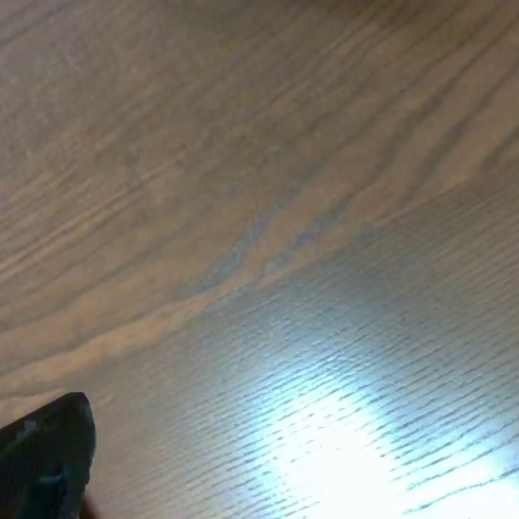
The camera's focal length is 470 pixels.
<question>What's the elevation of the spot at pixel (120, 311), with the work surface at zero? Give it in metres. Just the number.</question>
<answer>0.00</answer>
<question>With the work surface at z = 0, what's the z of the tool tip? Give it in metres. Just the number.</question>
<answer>0.17</answer>
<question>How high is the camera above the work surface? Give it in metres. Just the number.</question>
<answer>0.26</answer>
